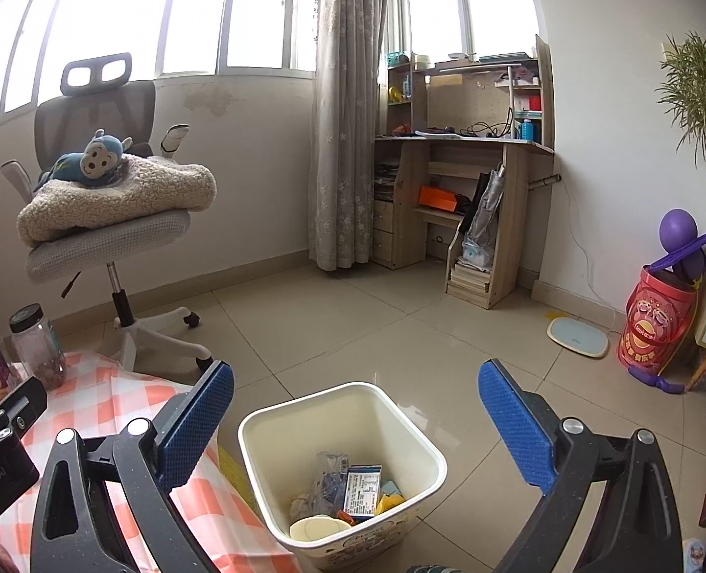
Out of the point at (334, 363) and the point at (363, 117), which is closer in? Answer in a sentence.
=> The point at (334, 363) sits closer.
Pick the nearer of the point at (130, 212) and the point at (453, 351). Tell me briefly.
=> Going with the point at (130, 212).
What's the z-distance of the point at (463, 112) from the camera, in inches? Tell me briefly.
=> Close to 55.2in.
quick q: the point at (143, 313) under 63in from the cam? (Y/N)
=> Y
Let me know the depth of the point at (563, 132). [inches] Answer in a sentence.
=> It's roughly 36.8in from the lens.
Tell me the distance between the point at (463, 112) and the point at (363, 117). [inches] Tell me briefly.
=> Just about 23.4in.
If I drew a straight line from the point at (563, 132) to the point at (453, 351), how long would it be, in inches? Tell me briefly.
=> Straight line: 41.1in.
